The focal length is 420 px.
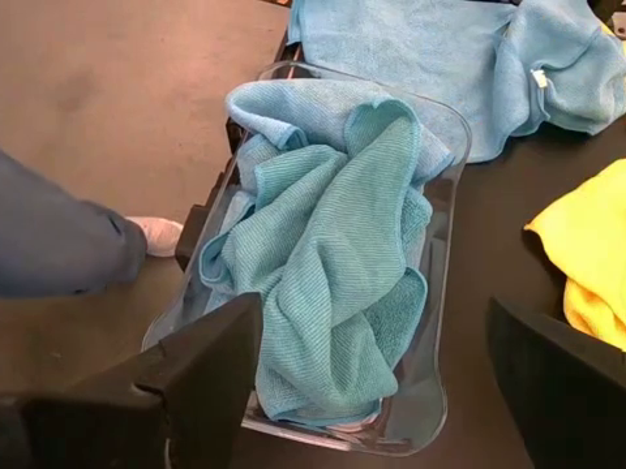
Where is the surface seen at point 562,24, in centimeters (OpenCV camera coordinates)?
(28.2, -23.8, 45.8)

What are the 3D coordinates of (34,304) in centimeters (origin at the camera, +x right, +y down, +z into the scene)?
(-70.9, 17.8, 111.8)

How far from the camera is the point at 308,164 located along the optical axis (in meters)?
0.279

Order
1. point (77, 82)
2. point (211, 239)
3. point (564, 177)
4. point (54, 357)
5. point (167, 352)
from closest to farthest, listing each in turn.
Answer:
point (167, 352)
point (211, 239)
point (564, 177)
point (54, 357)
point (77, 82)

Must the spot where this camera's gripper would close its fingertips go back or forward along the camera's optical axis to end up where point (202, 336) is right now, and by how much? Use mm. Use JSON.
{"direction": "back", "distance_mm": 30}

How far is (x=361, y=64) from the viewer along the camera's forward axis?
0.472m

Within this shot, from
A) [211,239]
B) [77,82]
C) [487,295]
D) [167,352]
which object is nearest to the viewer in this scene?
[167,352]

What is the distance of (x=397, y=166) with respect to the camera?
0.270m

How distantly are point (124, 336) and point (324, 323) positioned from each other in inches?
39.68

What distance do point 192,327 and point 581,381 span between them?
71mm

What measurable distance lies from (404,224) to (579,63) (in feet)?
1.148

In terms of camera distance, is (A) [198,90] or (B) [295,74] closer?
(B) [295,74]

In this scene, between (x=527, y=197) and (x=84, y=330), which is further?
(x=84, y=330)

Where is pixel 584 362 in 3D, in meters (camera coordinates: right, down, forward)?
(0.046, 0.022, 0.068)

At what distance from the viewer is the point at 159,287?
3.796ft

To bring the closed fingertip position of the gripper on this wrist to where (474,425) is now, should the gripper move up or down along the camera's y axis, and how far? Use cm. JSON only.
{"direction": "down", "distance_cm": 13.3}

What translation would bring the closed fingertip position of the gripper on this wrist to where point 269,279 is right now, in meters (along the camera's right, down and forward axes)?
(-0.043, 0.007, 0.141)

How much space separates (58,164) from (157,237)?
43.9 centimetres

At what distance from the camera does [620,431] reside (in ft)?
0.200

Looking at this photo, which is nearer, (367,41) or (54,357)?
(367,41)

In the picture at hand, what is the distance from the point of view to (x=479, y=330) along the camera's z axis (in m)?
0.364

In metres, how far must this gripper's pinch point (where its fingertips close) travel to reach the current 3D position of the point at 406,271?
0.148

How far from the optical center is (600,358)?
68 millimetres

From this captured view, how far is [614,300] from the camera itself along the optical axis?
35.2 cm

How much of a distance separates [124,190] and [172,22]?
2.457 feet

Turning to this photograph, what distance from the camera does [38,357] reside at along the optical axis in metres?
1.060

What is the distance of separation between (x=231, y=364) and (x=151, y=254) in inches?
46.37
